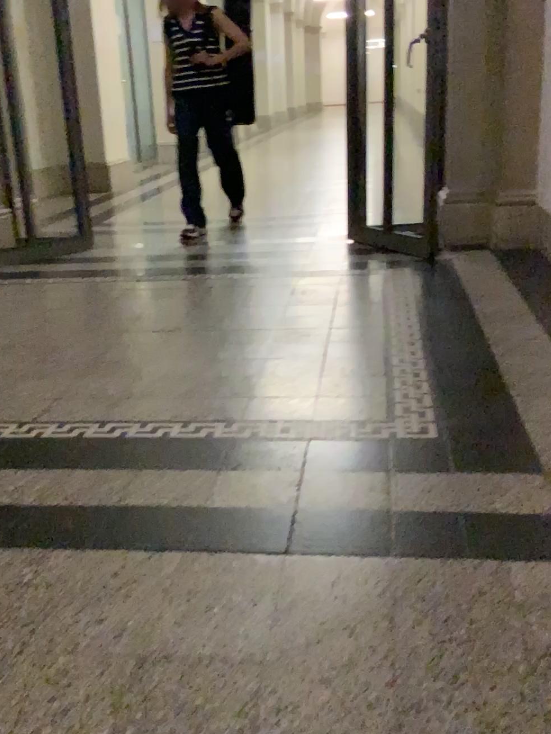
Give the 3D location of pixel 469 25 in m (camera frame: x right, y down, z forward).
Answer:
(0.97, -1.71, 4.62)

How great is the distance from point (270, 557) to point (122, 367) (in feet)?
4.64

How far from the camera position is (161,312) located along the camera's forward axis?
146 inches

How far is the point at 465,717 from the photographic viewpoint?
4.12 feet

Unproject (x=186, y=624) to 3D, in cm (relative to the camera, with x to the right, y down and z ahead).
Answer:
(-15, 43, 149)

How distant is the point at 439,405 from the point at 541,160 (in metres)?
2.19

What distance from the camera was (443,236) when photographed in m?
4.84

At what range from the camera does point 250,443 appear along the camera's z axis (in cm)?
228

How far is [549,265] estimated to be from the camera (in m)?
4.15

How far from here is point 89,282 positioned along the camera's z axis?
14.5 ft

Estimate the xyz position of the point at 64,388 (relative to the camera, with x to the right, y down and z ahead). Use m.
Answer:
(-0.67, 0.07, 2.80)

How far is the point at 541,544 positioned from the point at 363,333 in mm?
1574

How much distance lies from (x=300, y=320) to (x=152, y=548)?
5.90 ft

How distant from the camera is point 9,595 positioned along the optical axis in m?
1.60

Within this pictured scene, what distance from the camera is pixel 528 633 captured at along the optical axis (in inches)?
56.9

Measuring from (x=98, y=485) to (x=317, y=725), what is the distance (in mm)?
977

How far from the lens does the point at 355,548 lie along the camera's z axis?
1.74 metres

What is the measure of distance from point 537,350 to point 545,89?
1630 mm
